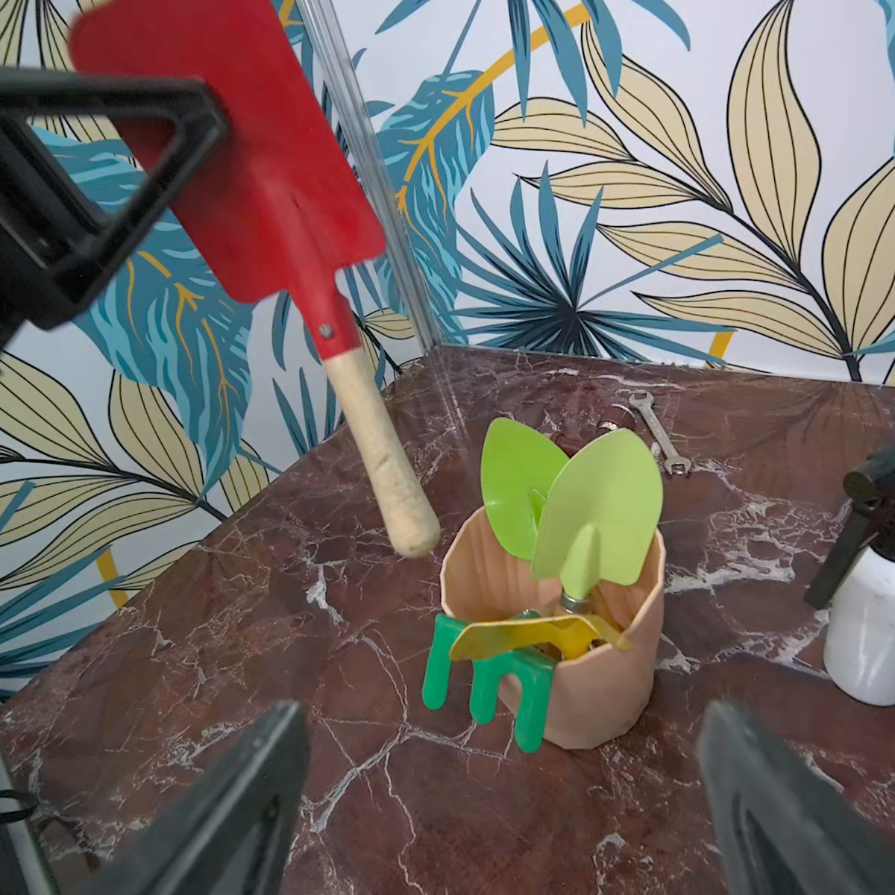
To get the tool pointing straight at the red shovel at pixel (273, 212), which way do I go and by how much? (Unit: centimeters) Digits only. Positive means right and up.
-8.6, +7.5
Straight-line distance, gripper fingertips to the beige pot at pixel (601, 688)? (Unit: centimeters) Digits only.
20.1
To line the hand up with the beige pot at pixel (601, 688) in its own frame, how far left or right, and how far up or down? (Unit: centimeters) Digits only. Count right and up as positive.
+5.2, -14.7
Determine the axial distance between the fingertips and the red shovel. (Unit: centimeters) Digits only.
13.6
